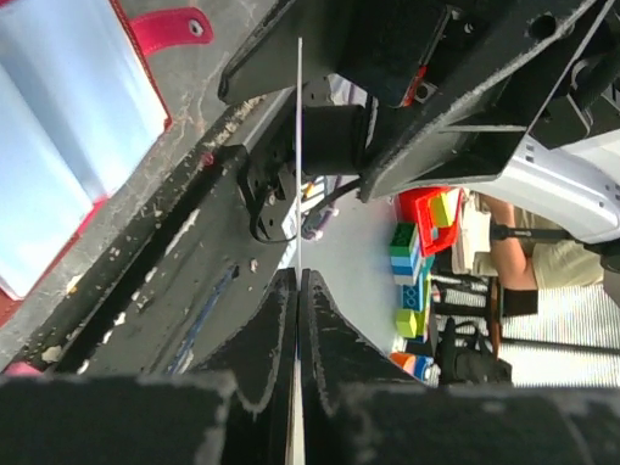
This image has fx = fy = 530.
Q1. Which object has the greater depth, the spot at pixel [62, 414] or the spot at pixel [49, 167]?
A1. spot at pixel [49, 167]

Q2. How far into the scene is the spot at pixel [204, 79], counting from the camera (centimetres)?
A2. 35.6

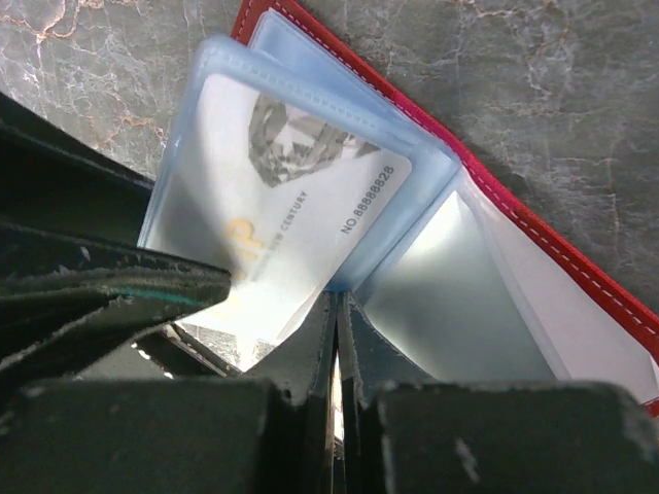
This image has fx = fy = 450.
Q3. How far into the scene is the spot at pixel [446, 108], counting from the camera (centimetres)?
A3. 11.5

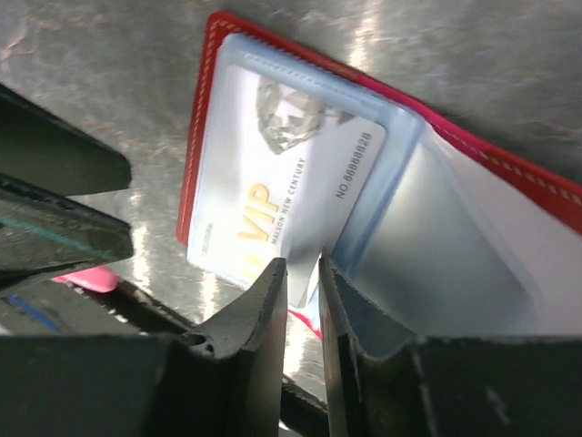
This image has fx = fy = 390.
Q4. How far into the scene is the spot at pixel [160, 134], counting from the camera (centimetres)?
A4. 17.7

